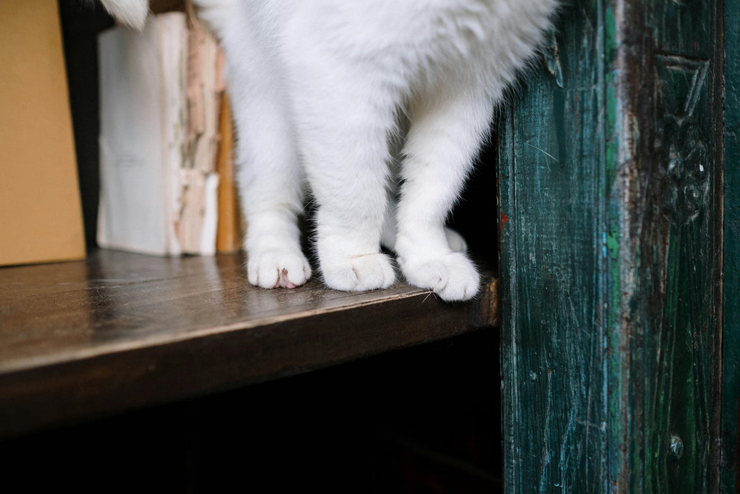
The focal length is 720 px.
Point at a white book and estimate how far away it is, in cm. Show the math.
Position in the image: (142, 135)
Edges: (137, 250), (150, 17)
Span in pixels = √((150 - 137)² + (250 - 17)²) = 233 px
Physical span ≈ 20.0 cm
Depth = focal length · physical span / span in pixels = 720 · 20.0 / 233 = 61.8 cm
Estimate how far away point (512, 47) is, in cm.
42.6
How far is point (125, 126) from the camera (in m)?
0.638
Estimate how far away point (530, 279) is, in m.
0.421
